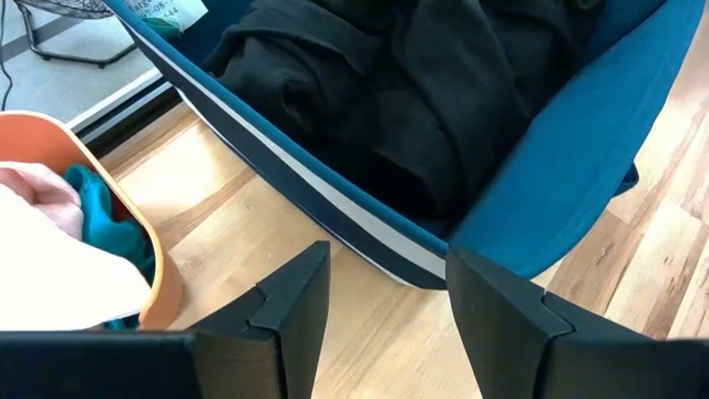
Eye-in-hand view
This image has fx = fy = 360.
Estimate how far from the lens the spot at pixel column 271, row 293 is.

about 0.07 m

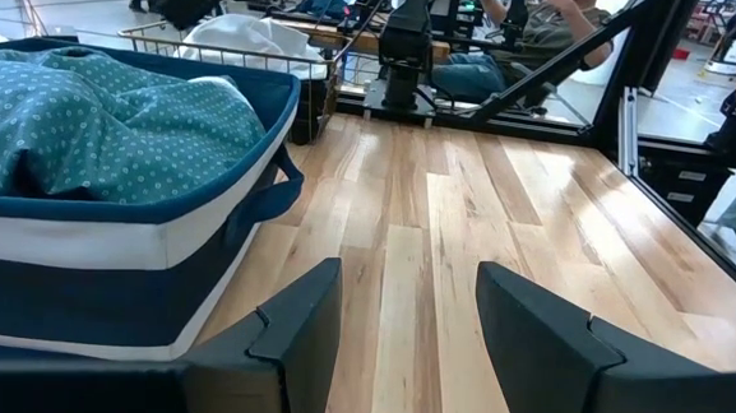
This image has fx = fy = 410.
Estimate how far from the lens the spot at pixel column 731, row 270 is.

about 0.42 m

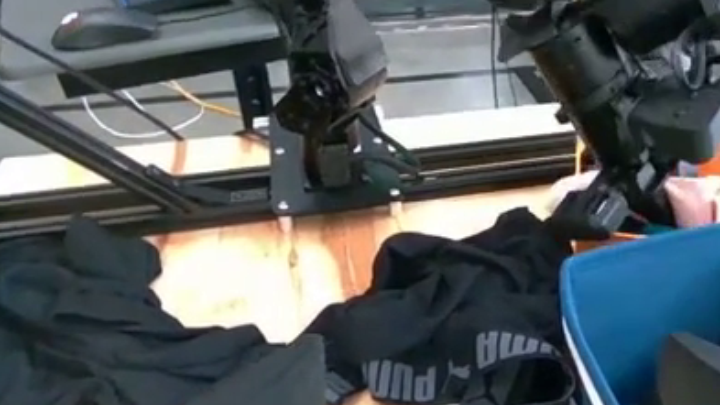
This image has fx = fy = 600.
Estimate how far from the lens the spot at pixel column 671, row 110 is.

about 0.37 m

